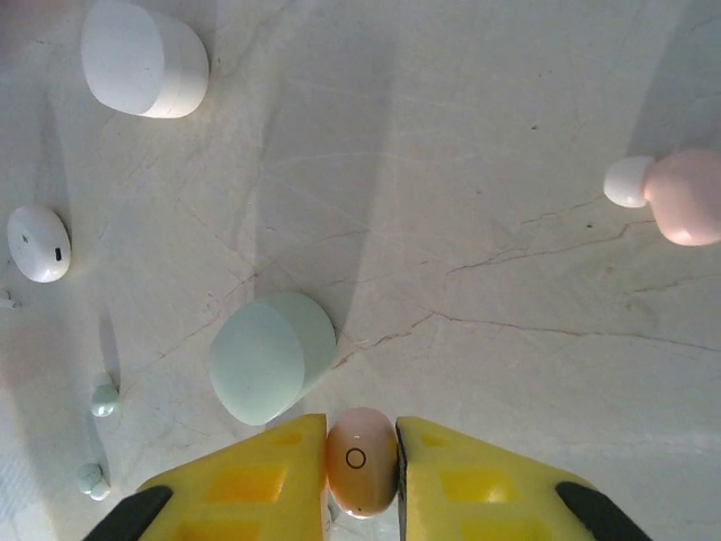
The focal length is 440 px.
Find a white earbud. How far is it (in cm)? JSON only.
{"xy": [38, 244], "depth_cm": 26.5}
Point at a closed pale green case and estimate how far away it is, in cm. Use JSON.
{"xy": [273, 358], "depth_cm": 15.9}
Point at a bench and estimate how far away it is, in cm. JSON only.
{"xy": [473, 135], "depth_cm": 13.0}
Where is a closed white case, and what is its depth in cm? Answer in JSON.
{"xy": [145, 56], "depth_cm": 16.5}
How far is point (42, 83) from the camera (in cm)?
26.0
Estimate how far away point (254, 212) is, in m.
0.185
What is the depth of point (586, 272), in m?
0.121
